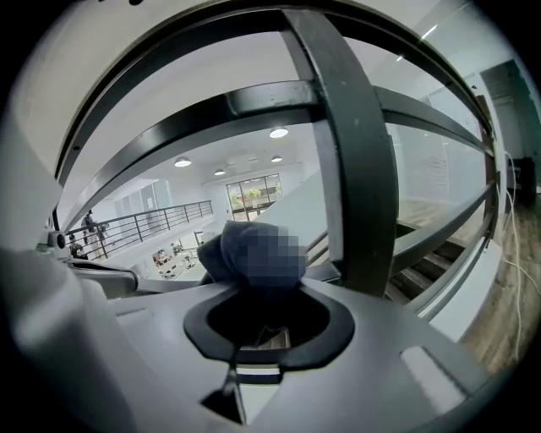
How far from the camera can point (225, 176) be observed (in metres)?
7.694

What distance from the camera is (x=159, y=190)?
474.5 cm

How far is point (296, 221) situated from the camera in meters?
1.604

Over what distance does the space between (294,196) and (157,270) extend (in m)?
4.947

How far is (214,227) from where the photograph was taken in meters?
8.349

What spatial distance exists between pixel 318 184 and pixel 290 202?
0.421 meters

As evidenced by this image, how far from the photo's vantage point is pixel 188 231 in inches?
202.73

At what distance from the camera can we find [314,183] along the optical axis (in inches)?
60.51

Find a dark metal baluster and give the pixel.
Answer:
(355, 169)

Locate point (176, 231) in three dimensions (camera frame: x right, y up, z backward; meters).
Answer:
(-3.757, -0.754, -4.326)

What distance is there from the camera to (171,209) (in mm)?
4593

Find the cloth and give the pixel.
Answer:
(254, 254)

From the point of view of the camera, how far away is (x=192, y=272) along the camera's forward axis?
188.2 centimetres

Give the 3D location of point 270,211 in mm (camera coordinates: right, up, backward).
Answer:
(-18, 5, -1611)
